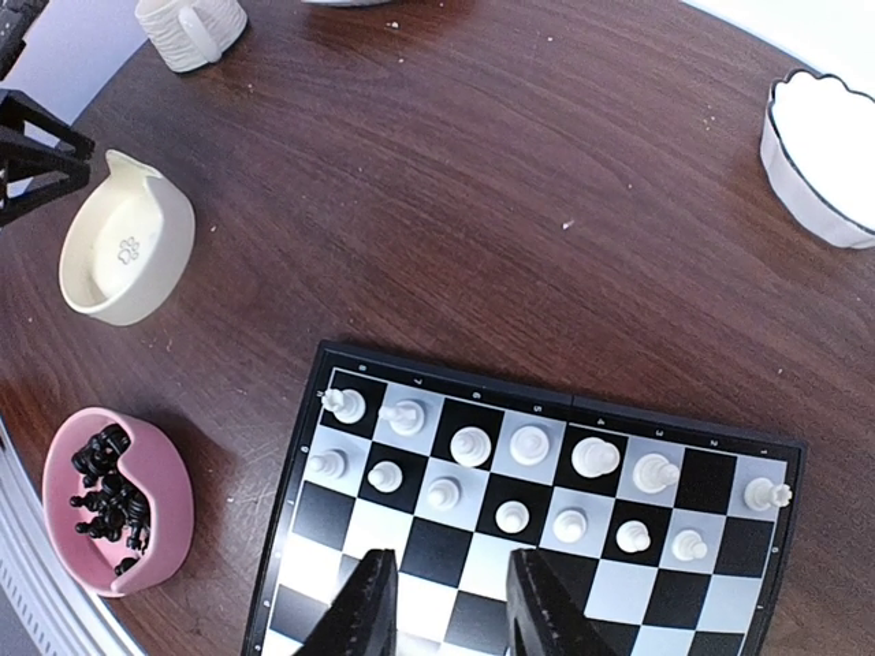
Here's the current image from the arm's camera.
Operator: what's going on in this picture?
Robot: a gripper is over a dark wooden table with a chessboard partly set up with white pieces, along with a few bowls, some dark pieces in one of them, and a white mug.
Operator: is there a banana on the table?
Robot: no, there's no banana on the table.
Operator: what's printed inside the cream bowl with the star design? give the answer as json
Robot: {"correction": "the cream bowl doesn't have a star design", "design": "paw print"}
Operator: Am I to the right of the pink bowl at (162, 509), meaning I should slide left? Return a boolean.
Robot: True
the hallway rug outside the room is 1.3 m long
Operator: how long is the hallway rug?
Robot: the hallway rug is 1.3 m long.
